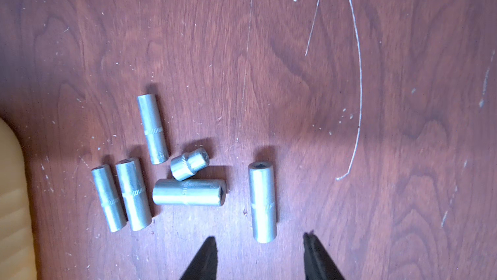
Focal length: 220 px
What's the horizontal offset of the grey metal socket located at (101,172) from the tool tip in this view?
120 millimetres left

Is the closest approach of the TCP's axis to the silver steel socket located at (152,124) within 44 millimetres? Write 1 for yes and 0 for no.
0

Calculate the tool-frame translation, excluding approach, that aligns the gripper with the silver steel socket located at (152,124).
77 millimetres left and 21 millimetres up

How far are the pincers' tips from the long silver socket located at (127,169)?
roughly 114 millimetres

